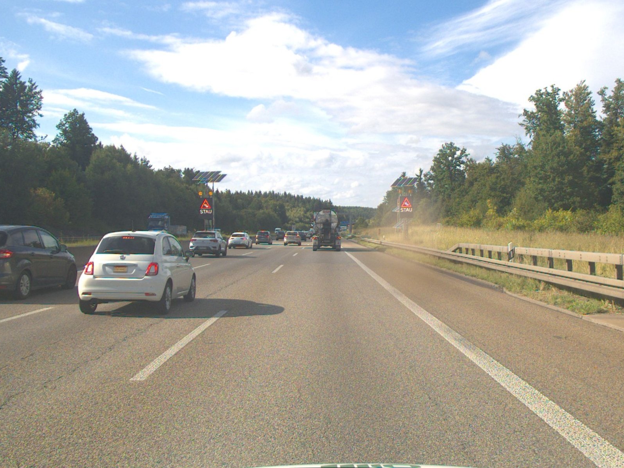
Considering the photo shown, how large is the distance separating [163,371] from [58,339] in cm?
315

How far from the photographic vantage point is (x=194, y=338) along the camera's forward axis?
31.4 feet

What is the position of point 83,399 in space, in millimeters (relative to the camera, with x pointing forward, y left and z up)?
(6064, 2163, -1493)

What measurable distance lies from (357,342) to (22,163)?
66.0 meters

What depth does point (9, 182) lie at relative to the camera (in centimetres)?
6451

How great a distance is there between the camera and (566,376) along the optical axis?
6.89 m

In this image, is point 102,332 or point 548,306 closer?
point 102,332

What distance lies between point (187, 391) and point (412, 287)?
13.4 m

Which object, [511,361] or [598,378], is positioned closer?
[598,378]

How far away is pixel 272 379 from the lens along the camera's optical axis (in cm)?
683

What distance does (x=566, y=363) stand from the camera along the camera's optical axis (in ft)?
25.3

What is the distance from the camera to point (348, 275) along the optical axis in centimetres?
2419

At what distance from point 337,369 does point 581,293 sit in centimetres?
882

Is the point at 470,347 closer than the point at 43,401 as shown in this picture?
No

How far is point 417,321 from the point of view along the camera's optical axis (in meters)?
11.4

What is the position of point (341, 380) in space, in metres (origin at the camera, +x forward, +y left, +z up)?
(6.79, -0.32, -1.51)

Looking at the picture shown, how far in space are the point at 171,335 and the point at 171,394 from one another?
3.77m

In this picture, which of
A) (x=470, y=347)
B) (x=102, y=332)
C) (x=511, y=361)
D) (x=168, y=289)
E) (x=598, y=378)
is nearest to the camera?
(x=598, y=378)

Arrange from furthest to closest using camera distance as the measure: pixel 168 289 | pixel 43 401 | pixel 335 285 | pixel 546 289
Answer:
pixel 335 285
pixel 546 289
pixel 168 289
pixel 43 401

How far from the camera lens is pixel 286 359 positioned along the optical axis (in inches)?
315

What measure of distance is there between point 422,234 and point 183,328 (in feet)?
180

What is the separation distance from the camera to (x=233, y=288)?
18550mm

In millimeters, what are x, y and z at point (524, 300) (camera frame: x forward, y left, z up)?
(15064, -5155, -1536)
